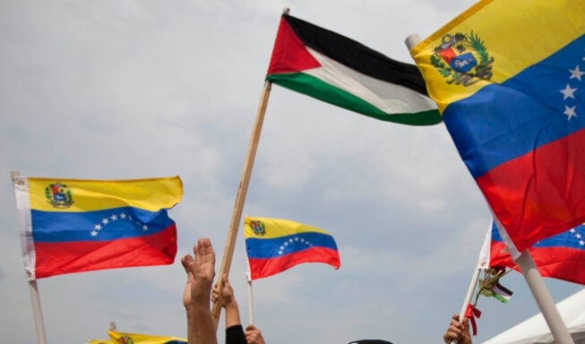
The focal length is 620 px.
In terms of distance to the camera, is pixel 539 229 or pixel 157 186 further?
pixel 157 186

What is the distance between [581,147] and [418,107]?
6.76ft

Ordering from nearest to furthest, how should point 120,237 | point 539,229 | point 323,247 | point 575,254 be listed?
point 539,229, point 575,254, point 120,237, point 323,247

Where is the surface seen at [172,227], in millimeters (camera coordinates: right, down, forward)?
(-1880, 863, 9727)

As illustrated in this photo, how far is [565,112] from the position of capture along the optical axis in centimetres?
414

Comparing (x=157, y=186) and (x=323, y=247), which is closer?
(x=157, y=186)

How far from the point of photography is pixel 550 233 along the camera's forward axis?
3.85 m

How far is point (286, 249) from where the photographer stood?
1474cm

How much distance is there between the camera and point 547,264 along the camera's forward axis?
7.16m

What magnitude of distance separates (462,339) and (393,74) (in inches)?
101

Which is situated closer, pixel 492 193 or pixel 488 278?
pixel 492 193

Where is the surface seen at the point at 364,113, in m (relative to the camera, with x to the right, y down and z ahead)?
(0.68, -0.55, 5.87)

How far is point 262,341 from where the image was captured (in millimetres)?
3816

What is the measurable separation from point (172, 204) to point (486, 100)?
653 cm

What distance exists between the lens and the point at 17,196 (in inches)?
338

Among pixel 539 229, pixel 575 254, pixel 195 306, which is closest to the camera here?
pixel 195 306

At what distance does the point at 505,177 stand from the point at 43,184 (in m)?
6.90

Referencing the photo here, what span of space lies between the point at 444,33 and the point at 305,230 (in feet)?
36.7

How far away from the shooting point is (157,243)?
30.9 feet

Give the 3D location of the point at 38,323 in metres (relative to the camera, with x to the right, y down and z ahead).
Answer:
(-2.96, 1.77, 7.25)

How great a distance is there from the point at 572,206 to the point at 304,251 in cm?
1150

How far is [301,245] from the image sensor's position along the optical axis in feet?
49.8

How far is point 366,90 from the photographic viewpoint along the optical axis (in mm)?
5918
